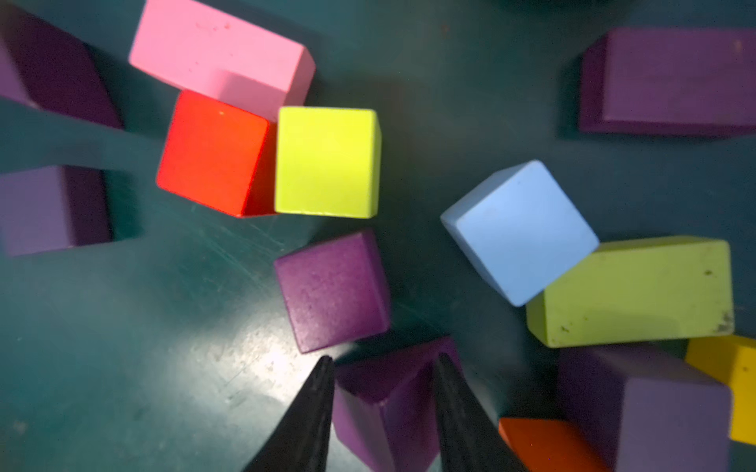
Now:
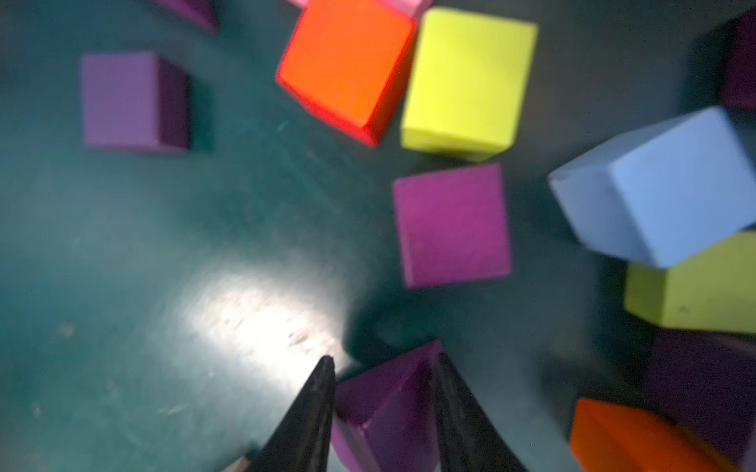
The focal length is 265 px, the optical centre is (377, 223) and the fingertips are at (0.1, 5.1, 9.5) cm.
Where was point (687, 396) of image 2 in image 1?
[580, 405]
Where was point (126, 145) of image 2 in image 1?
[47, 250]
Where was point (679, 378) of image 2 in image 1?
[575, 390]
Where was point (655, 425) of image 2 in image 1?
[564, 434]
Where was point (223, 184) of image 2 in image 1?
[148, 265]
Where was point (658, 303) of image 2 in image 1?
[544, 325]
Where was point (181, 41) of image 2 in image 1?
[93, 140]
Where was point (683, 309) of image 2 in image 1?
[564, 329]
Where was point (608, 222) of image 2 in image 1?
[477, 265]
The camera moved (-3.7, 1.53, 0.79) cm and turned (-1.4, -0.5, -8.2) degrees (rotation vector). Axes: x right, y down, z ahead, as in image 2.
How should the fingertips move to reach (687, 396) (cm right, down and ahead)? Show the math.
Match in image 1: (580, 405)
Lens distortion: small
With the camera's turn undone = (580, 405) rotated by (1.4, 0.5, 8.2) degrees = (553, 423)
Disparity in x = 553 − 687 = -134 px
Pixels from centre = 553 − 377 = 176 px
Depth = (focal length × move right − pixels from centre × move ahead) / disparity = (265 × (-3.7) − 176 × 0.79) / (-134) = (-980.5 − 139.04) / (-134) = -1119.54 / (-134) = 8.4 cm
Right of the camera ≈ 9.8 cm
Down from the camera ≈ 5.1 cm
Offset = (right, down, depth) − fingertips = (9.8, 5.1, 8.4) − (0.1, 5.1, 9.5) = (9.7, 0.0, -1.1) cm
Would the fingertips close on that exact spot? no
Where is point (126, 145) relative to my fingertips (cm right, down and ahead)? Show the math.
Match in image 1: (47, 250)
Lens distortion: small
With the camera's turn undone = (47, 250) rotated by (1.4, 0.5, 8.2) degrees = (53, 197)
Disparity in x = 53 − 126 = -73 px
Pixels from centre = 53 − 377 = -324 px
Depth = (focal length × move right − pixels from centre × move ahead) / disparity = (265 × (-3.7) − (-324) × 0.79) / (-73) = (-980.5 − (-255.96)) / (-73) = -724.54 / (-73) = 9.9 cm
Right of the camera ≈ -9.4 cm
Down from the camera ≈ -2.7 cm
Offset = (right, down, depth) − fingertips = (-9.4, -2.7, 9.9) − (0.1, 5.1, 9.5) = (-9.5, -7.8, 0.4) cm
Would the fingertips close on that exact spot? no
